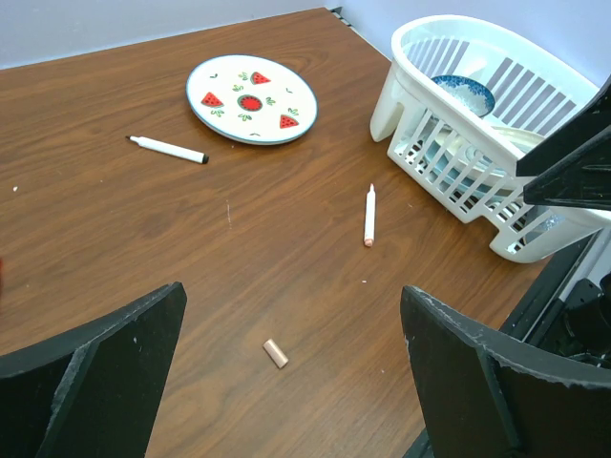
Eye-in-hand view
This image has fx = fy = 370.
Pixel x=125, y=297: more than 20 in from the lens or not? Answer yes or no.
No.
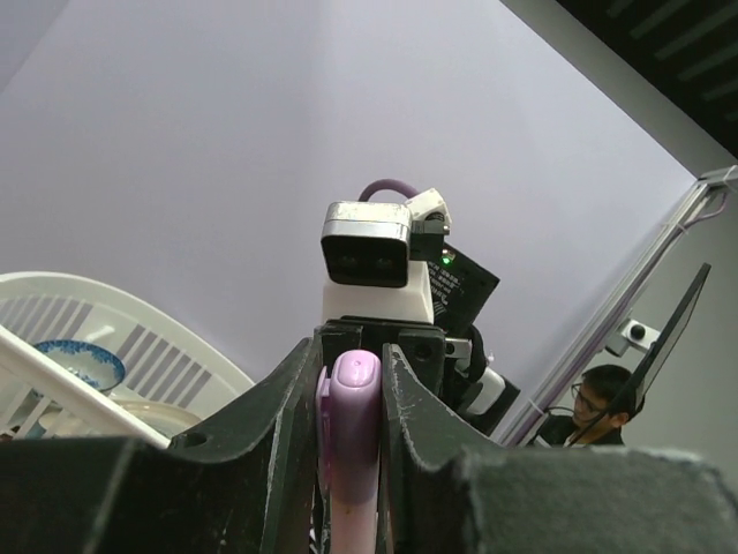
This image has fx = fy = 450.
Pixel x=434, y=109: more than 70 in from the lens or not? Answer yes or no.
No.
